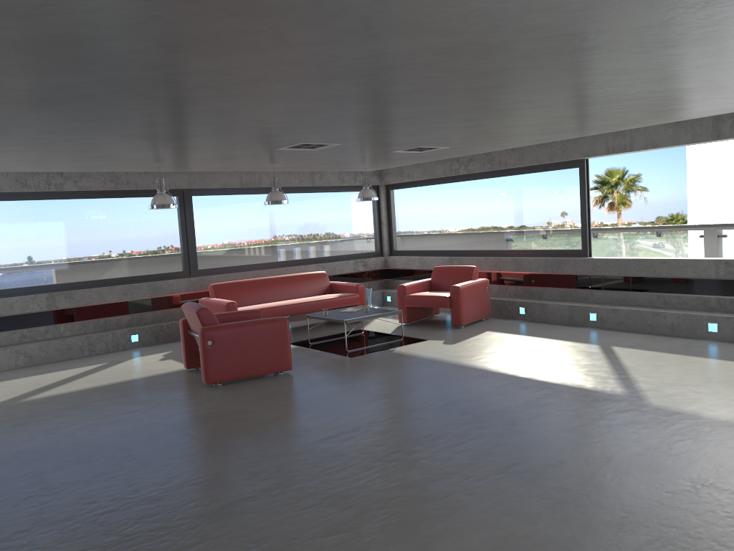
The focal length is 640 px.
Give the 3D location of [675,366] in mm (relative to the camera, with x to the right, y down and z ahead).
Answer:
(3247, 962, 6688)

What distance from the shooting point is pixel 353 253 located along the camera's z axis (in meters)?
13.0

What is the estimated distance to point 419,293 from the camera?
1033cm

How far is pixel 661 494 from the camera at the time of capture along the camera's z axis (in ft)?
12.4

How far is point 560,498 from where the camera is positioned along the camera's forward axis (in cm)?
382

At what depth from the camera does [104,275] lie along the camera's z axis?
32.8ft

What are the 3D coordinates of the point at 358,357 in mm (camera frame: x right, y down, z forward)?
(-105, 1050, 8135)

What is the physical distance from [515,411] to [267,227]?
727 centimetres

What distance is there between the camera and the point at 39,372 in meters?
8.45

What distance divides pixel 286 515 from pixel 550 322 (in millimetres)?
6838

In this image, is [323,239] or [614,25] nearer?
[614,25]

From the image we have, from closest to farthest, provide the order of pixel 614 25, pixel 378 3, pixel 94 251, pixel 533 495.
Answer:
pixel 378 3
pixel 614 25
pixel 533 495
pixel 94 251

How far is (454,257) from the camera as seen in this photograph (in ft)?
38.6

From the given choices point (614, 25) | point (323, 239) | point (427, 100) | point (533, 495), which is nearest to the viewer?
point (614, 25)

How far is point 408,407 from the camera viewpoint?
584cm

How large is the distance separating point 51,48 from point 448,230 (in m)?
9.55

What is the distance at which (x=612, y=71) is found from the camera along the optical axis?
4.35m

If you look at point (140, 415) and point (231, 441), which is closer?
point (231, 441)

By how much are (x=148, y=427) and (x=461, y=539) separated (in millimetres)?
3415

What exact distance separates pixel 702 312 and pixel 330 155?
5229 millimetres

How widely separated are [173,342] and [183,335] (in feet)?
7.99

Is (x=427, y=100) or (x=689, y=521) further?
(x=427, y=100)

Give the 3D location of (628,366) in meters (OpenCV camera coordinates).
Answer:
(2.82, 0.98, 6.84)
